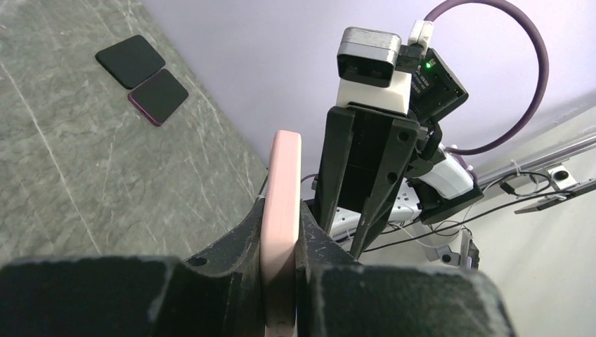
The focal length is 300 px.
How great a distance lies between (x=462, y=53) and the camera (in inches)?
27.20

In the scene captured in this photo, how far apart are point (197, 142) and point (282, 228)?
0.548 m

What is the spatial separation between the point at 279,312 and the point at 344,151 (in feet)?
0.512

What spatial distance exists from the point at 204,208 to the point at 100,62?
0.951ft

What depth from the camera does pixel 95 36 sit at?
502mm

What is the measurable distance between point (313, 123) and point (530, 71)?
1.729 ft

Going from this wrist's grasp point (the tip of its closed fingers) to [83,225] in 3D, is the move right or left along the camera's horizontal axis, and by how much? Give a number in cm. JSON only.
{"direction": "left", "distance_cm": 24.4}

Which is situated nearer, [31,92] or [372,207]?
[372,207]

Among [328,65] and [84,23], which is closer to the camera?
[84,23]

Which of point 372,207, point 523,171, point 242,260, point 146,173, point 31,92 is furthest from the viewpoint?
point 523,171

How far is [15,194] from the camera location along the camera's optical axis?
30.8 centimetres

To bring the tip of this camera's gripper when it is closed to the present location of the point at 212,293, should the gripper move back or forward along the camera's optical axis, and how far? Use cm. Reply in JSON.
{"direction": "back", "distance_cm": 10.3}

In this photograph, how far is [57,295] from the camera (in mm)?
32

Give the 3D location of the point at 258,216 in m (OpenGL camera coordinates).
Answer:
(-0.015, -0.018, -0.116)

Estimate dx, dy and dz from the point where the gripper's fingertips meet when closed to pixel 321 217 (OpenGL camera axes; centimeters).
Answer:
(2.5, -2.0, -9.1)

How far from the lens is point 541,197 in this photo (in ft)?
2.321

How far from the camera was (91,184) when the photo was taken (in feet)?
1.250

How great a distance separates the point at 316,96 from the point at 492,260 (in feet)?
3.043

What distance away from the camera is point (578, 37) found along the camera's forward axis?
2.205ft

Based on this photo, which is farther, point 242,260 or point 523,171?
point 523,171

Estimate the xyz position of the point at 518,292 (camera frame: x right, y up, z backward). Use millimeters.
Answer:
(866, -478, -1174)

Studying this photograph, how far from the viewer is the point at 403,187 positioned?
0.572 m

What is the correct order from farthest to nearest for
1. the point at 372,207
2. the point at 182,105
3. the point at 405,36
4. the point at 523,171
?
the point at 523,171 > the point at 405,36 > the point at 182,105 > the point at 372,207

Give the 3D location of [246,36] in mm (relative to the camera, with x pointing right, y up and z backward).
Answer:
(-118, 310, -700)

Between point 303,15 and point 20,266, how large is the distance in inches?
28.50

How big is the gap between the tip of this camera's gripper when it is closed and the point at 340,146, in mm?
105

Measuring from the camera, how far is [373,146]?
248 millimetres
